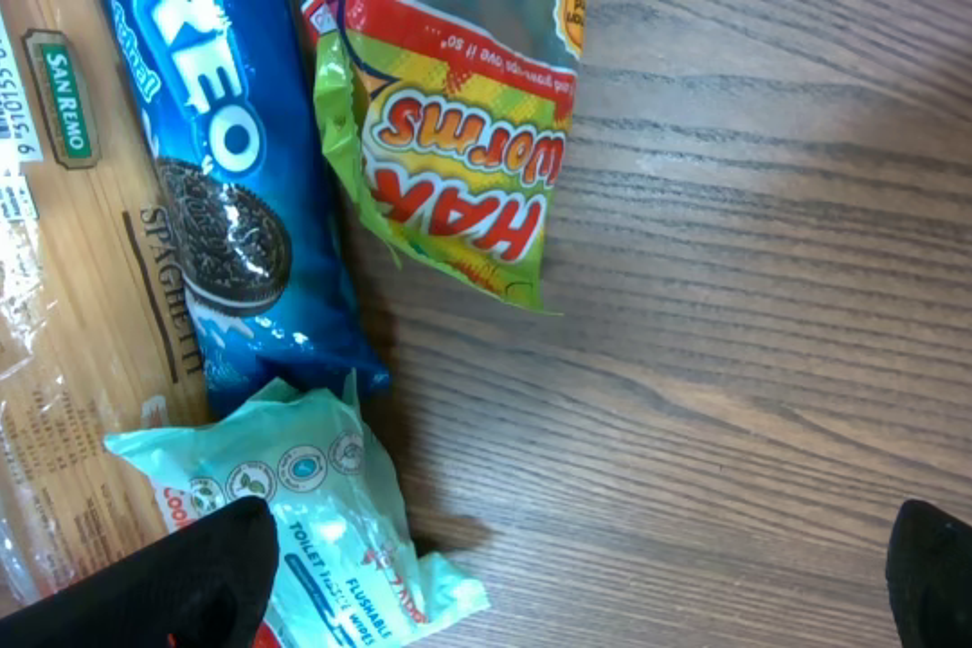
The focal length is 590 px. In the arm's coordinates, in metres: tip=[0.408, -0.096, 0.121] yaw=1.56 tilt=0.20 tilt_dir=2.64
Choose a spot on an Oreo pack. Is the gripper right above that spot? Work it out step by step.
Oreo pack: at (209, 53)
Where the gripper would land: (540, 320)
Offset right in the image ≈ -0.089 m
Offset up in the image ≈ 0.084 m
Image right, in the arm's axes = (cos(yaw), sin(yaw)) = (cos(1.56), sin(1.56)) = (0.011, 1.000)
Image up, in the arm's axes = (-sin(yaw), cos(yaw)) = (-1.000, 0.011)
Move = offset right × image right + offset up × image up = -0.089 × (0.011, 1.000) + 0.084 × (-1.000, 0.011) = (-0.085, -0.088) m
Target = tip + move = (0.408, -0.096) + (-0.085, -0.088) = (0.323, -0.184) m
Length of the move = √((-0.085)² + (-0.088)²) = 0.122 m
Lined up (within 0.02 m)? 0.122 ≥ 0.02, so no
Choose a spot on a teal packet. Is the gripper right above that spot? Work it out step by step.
Teal packet: at (294, 452)
Where the gripper would land: (540, 320)
Offset right in the image ≈ -0.077 m
Offset up in the image ≈ -0.029 m
Image right, in the arm's axes = (cos(yaw), sin(yaw)) = (cos(1.56), sin(1.56)) = (0.011, 1.000)
Image up, in the arm's axes = (-sin(yaw), cos(yaw)) = (-1.000, 0.011)
Move = offset right × image right + offset up × image up = -0.077 × (0.011, 1.000) + (-0.029) × (-1.000, 0.011) = (0.028, -0.077) m
Target = tip + move = (0.408, -0.096) + (0.028, -0.077) = (0.436, -0.173) m
Length of the move = √(0.028² + (-0.077)²) = 0.082 m
Lined up (within 0.02 m)? 0.082 ≥ 0.02, so no
